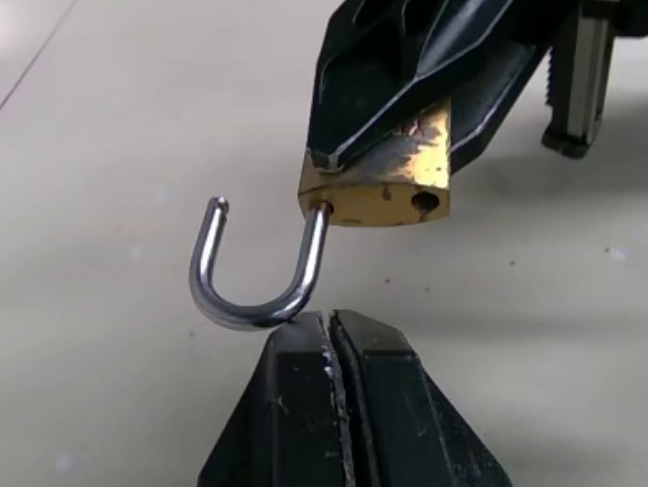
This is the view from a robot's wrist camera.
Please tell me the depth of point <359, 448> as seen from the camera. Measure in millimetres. ~66 mm
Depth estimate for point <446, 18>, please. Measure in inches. ~4.0 in
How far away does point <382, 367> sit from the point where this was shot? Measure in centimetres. ~7.4 cm
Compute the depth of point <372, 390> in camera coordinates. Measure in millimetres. ~70 mm
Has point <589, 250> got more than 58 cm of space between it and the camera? No
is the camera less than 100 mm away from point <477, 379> No
